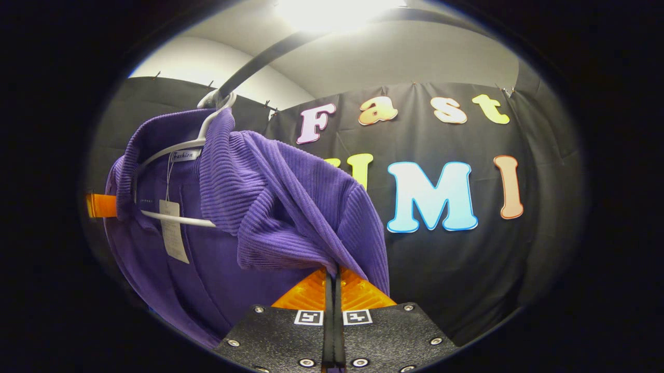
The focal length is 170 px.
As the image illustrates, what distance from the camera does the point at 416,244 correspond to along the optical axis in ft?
1.796

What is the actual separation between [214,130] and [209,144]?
0.020 m

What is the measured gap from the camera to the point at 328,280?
105 millimetres

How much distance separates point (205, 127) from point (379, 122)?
868mm

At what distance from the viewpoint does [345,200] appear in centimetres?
14.0

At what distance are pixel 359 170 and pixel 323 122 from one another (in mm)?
496

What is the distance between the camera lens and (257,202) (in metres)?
0.112

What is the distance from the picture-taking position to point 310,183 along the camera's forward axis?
14.4 centimetres

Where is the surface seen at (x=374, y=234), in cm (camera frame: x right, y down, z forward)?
(3.4, 4.1, 12.8)

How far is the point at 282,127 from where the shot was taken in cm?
116.8

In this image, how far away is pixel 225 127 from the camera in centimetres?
12.3

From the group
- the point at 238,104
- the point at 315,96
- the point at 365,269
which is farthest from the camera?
the point at 315,96

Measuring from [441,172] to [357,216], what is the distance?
640mm

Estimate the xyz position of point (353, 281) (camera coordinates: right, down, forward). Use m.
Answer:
(0.015, 0.075, 0.104)

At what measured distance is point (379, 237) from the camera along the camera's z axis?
0.128 m

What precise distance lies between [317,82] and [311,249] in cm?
283.0

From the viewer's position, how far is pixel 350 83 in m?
2.127

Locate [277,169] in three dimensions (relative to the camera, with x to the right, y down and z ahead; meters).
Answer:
(-0.043, -0.019, 0.126)

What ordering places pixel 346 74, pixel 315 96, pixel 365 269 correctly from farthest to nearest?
pixel 315 96 → pixel 346 74 → pixel 365 269

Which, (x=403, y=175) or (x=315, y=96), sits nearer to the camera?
(x=403, y=175)

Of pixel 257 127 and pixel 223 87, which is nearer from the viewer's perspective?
pixel 223 87

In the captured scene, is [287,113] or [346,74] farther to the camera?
[346,74]

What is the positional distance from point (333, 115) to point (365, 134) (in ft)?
0.999
